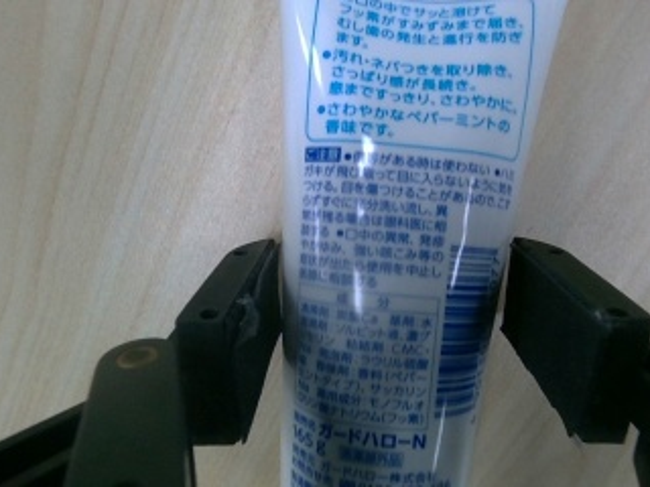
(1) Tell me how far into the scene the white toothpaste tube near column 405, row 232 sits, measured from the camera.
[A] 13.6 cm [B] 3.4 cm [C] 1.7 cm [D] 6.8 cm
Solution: D
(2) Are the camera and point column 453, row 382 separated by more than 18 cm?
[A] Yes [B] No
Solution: B
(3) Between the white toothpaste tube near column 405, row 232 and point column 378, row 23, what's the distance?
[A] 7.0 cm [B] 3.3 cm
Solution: B
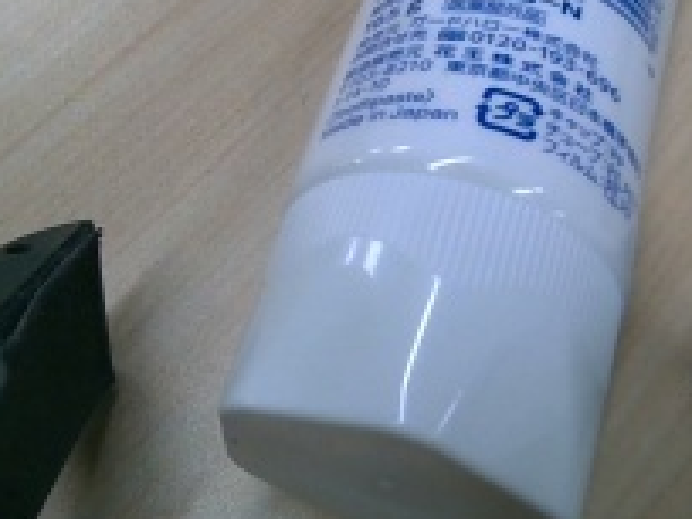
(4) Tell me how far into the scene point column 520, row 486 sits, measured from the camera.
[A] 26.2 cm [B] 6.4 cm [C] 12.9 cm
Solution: B
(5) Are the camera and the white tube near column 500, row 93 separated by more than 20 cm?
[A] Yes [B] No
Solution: B
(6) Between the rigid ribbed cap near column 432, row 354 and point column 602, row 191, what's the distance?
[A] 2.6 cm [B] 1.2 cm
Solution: A
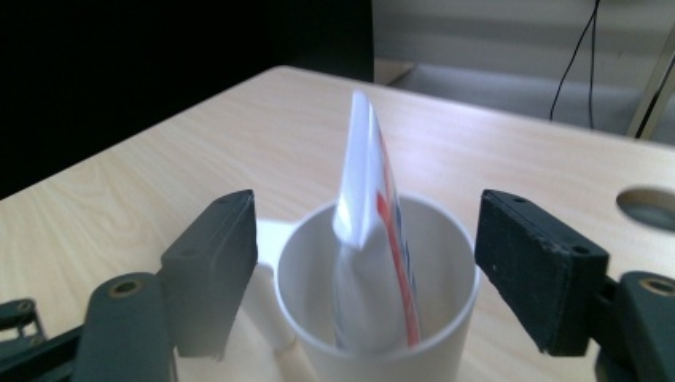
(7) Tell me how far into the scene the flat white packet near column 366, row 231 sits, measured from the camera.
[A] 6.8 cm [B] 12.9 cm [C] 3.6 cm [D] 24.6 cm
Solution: A
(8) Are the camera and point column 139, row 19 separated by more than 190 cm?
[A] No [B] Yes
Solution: A
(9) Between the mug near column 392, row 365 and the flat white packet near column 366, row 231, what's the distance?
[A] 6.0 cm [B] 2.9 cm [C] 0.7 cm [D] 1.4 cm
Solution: A
